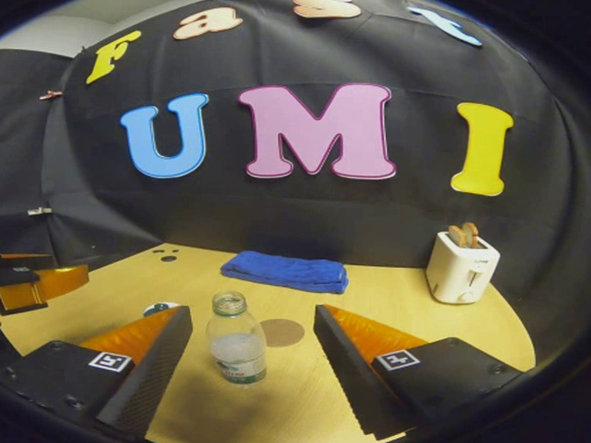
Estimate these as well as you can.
Q: Measure the straight-line distance from the spot at pixel (252, 218) to the spot at pixel (339, 180).
A: 28.1 centimeters
B: 46.6 centimeters
A: A: 28.1 centimeters
Q: For this image, determine the depth of the spot at pixel (252, 218).
A: 68.1 centimeters
B: 110.6 centimeters
C: 179.6 centimeters
A: A: 68.1 centimeters
Q: In this image, is the spot at pixel (339, 180) over 100 centimeters away from the camera?
A: No
B: Yes
A: A: No
Q: Need depth of the spot at pixel (55, 225) from the camera.
A: 110.7 centimeters
B: 234.1 centimeters
C: 495.1 centimeters
D: 52.4 centimeters
A: D: 52.4 centimeters
Q: Find the depth of the spot at pixel (146, 158).
A: 59.0 centimeters
B: 21.0 centimeters
C: 35.2 centimeters
D: 99.0 centimeters
A: A: 59.0 centimeters
Q: Which object has the greater depth, the spot at pixel (220, 307) or the spot at pixel (336, 229)?
A: the spot at pixel (220, 307)
B: the spot at pixel (336, 229)
A: B: the spot at pixel (336, 229)
Q: Tell me how far into the scene the spot at pixel (279, 288) sits, measured from the camera.
A: 31.9 centimeters
B: 17.3 centimeters
C: 58.8 centimeters
A: C: 58.8 centimeters
Q: Find the distance between the spot at pixel (55, 225) and the spot at pixel (146, 158).
A: 27.4 centimeters
B: 52.3 centimeters
A: B: 52.3 centimeters
